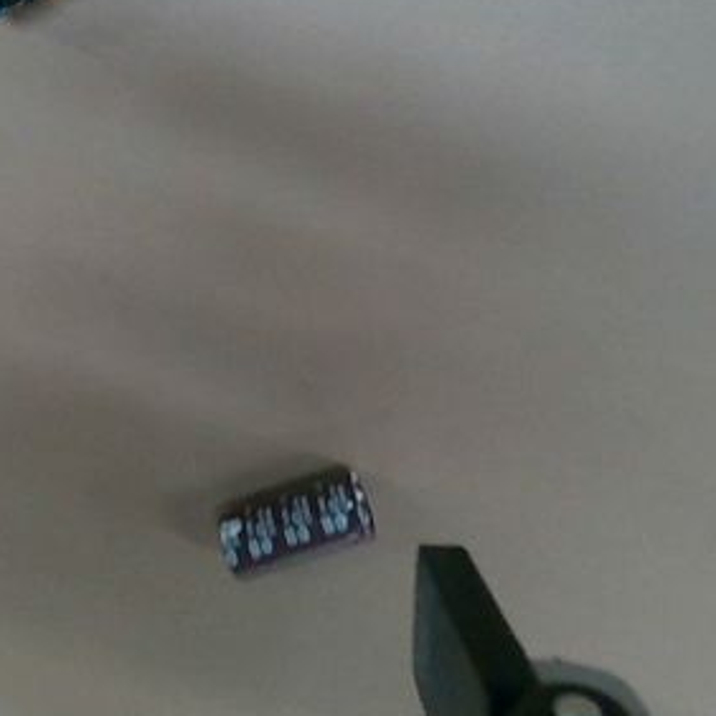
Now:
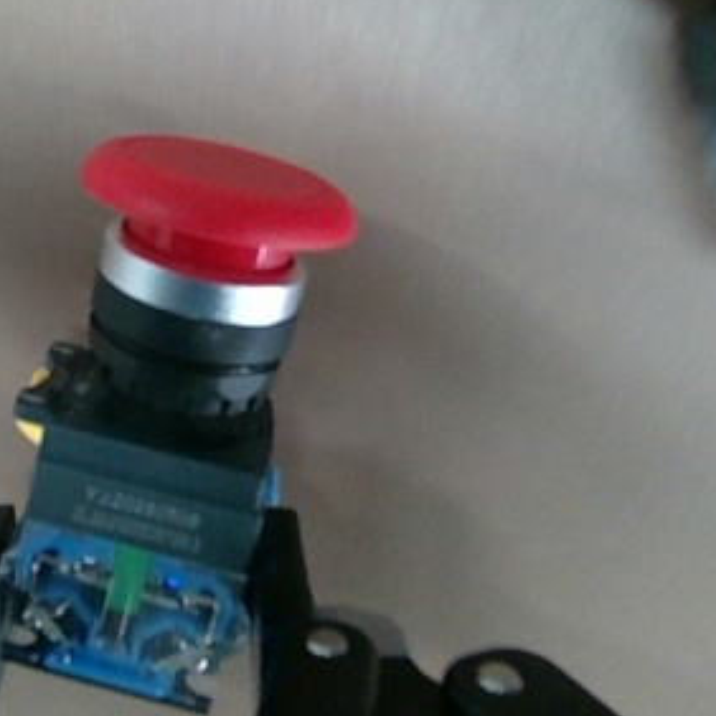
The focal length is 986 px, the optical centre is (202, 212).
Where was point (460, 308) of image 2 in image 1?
out of view
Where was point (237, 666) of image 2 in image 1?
out of view
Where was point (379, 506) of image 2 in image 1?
out of view
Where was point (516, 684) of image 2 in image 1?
on the gripper
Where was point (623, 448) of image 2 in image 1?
out of view
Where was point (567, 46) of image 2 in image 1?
out of view
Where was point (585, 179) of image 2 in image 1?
out of view
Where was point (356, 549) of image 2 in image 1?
out of view
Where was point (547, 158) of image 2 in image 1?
out of view
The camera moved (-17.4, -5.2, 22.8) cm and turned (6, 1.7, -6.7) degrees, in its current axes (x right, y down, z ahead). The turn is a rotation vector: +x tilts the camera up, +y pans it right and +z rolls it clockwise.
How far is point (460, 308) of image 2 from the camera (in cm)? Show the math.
Match in image 1: out of view, so can't triangulate
Depth ~ 17.2 cm
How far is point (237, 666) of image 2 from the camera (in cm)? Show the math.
Match in image 1: out of view, so can't triangulate
Depth ~ 18.4 cm
